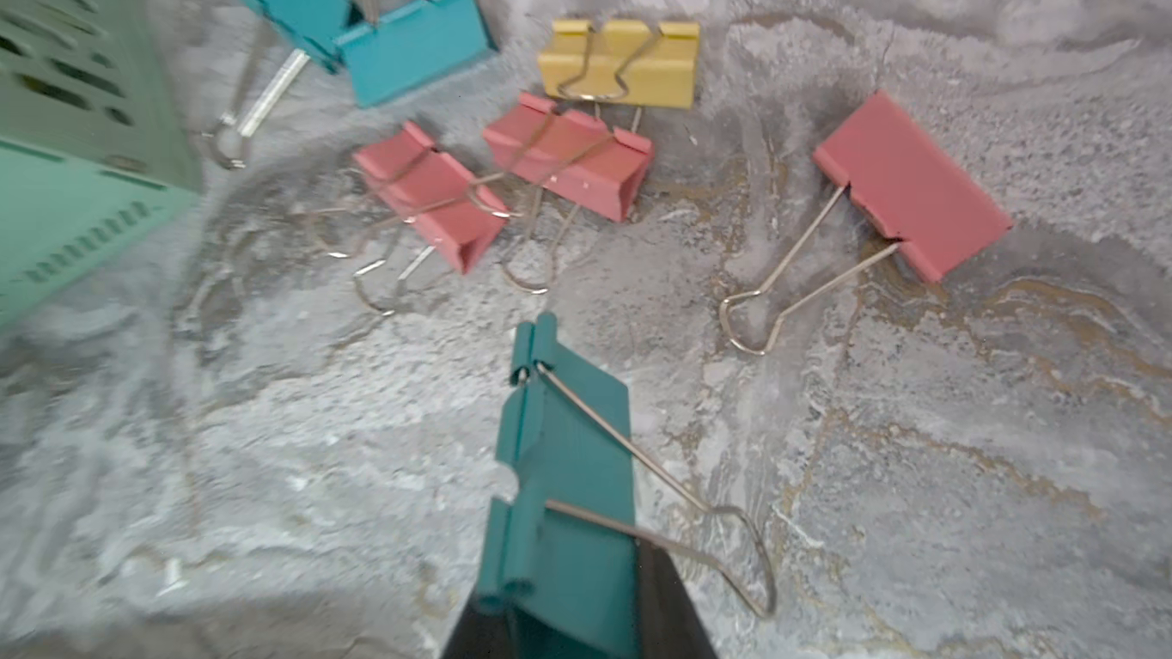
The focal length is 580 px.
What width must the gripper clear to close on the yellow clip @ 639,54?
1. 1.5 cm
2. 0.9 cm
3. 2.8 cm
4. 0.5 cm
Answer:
3. 2.8 cm
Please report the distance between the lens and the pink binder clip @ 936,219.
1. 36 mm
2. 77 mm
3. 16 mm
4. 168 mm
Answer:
4. 168 mm
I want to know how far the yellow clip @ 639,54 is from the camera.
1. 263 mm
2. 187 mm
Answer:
2. 187 mm
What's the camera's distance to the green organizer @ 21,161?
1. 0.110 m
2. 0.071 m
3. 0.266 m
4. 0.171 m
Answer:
4. 0.171 m
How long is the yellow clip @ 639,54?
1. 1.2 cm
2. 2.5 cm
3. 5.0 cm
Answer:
3. 5.0 cm
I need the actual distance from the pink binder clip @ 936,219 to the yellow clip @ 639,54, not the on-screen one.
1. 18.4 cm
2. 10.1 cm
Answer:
2. 10.1 cm
